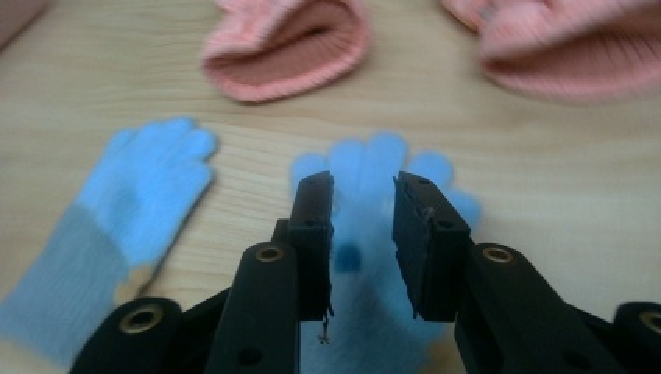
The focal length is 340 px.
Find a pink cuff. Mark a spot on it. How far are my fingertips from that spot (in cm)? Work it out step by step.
Where the fingertips would meet: at (356, 206), depth ≈ 11.2 cm
Pink cuff: at (286, 44), depth ≈ 19.3 cm
Forward = object depth - fingertip depth = 19.3 - 11.2 = 8.1 cm
Right of the fingertips ≈ -3.4 cm
Down from the fingertips ≈ -8.8 cm
Distance = sqrt(forward^2 + right^2 + down^2) = sqrt(8.1^2 + (-3.4)^2 + (-8.8)^2) = 12.4 cm
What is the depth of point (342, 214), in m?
0.15
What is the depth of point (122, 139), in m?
0.21
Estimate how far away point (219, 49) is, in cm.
18.6
